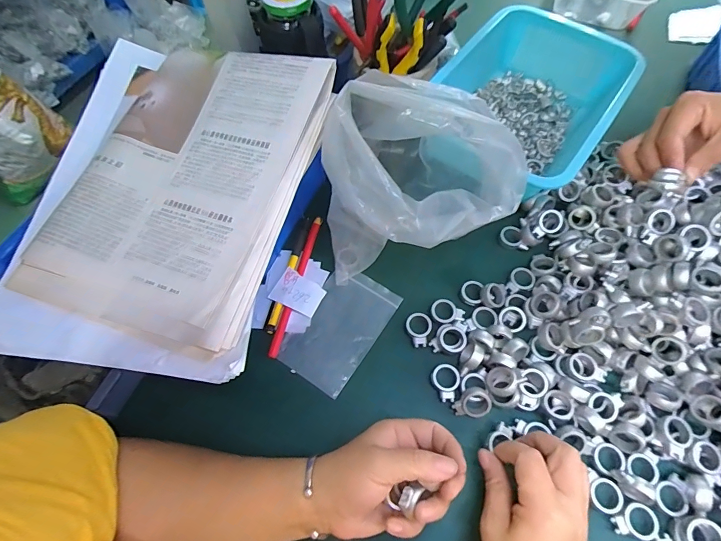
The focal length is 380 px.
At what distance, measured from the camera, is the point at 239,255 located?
0.307 metres

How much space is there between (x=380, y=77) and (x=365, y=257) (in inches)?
7.16

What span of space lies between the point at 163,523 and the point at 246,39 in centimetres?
45.4

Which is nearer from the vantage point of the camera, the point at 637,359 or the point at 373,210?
the point at 373,210

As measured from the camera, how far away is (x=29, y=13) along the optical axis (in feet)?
4.945

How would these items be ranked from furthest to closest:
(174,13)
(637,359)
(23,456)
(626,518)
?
(174,13)
(637,359)
(626,518)
(23,456)

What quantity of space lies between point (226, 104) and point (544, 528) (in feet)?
1.401

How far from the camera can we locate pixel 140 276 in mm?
320

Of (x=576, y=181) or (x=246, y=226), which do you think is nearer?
(x=246, y=226)

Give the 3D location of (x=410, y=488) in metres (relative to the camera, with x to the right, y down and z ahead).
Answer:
(0.036, 0.155, 0.272)

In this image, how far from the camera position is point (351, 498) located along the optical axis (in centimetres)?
27.3

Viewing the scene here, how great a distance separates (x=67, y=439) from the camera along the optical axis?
0.233 meters

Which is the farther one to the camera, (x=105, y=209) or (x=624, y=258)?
(x=624, y=258)

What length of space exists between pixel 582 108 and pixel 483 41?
0.163 m

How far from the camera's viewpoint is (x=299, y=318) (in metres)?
0.400

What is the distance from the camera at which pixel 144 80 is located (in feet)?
1.324

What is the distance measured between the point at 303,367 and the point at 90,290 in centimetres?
19.9

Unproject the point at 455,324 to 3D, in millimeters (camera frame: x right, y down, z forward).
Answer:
(94, 54, 381)

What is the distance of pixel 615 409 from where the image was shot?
342 millimetres

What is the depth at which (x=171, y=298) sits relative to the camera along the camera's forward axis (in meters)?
0.306

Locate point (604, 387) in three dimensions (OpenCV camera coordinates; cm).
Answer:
(22.6, 10.8, 35.3)

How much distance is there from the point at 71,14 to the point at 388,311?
6.450 ft

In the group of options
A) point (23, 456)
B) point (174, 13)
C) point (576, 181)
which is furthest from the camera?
point (174, 13)
